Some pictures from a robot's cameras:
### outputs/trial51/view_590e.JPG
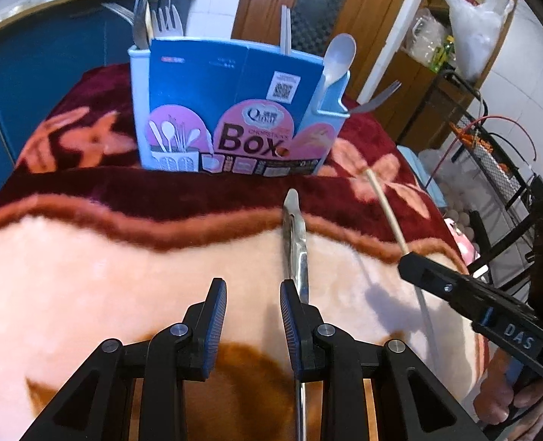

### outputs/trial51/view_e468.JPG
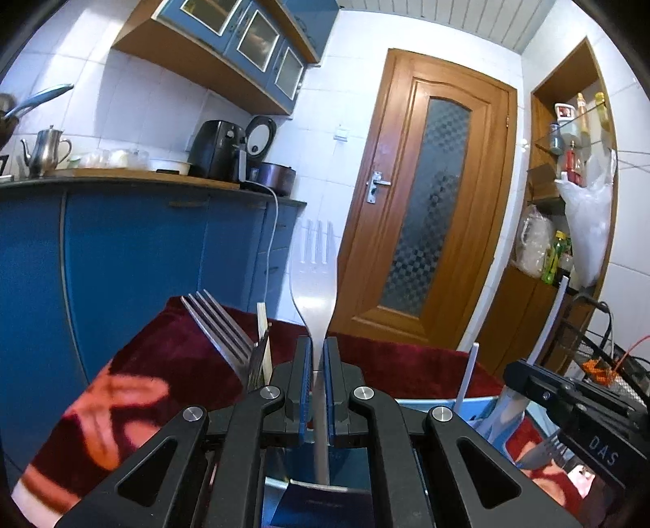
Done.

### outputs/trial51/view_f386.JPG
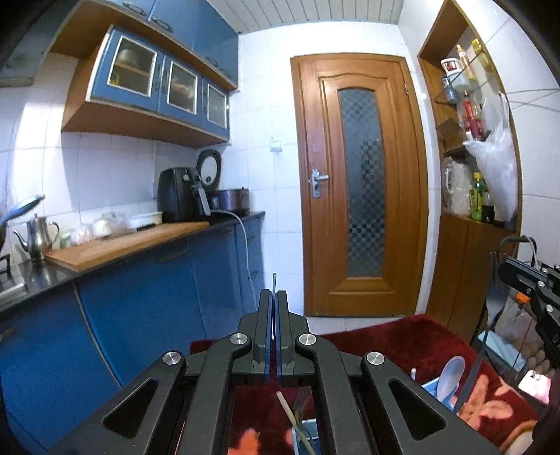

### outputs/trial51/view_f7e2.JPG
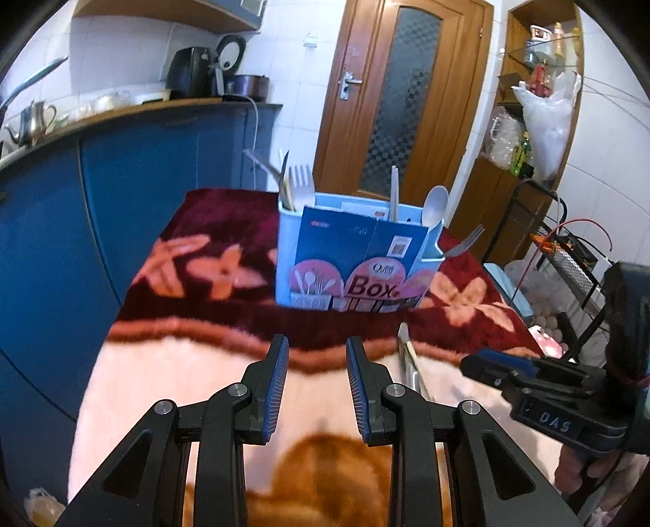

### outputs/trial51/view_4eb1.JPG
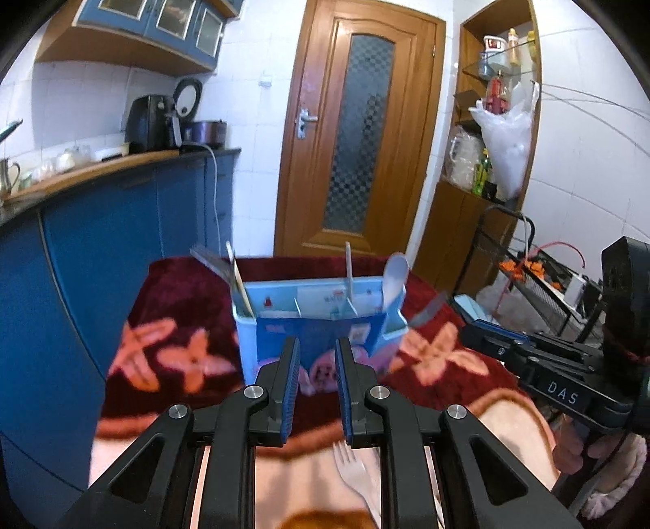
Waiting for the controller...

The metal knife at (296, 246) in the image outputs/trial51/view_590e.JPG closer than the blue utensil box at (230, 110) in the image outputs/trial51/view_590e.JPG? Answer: no
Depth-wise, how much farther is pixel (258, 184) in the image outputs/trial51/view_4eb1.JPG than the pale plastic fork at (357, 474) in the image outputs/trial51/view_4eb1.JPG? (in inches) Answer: 49.1
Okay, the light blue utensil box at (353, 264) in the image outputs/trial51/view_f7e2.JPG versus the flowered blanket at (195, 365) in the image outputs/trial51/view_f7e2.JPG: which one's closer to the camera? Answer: flowered blanket
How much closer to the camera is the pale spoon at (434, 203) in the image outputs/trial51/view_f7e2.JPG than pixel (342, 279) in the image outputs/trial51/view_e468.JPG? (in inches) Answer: 45.4
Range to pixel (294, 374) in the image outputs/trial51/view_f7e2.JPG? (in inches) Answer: 8.2
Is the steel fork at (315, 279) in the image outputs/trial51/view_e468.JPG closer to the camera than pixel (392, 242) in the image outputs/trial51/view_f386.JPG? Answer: yes
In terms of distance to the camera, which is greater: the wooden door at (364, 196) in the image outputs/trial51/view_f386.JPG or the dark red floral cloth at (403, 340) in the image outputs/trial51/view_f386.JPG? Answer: wooden door
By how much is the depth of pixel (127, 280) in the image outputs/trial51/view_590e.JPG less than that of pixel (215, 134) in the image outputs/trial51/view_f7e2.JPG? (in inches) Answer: 26.5
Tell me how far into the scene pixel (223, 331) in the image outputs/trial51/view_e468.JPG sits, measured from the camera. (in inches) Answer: 4.4
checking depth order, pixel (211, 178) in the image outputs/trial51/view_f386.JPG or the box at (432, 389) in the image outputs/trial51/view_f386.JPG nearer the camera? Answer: box at (432, 389) in the image outputs/trial51/view_f386.JPG
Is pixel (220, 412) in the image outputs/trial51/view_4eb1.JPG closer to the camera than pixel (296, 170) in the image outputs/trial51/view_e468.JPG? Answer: yes
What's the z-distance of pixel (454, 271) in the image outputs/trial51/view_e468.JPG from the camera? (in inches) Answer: 49.2
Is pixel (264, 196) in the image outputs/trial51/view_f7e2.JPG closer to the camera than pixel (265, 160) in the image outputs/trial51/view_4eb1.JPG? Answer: yes
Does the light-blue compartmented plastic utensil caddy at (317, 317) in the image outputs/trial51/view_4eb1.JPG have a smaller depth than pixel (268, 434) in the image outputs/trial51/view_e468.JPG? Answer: no
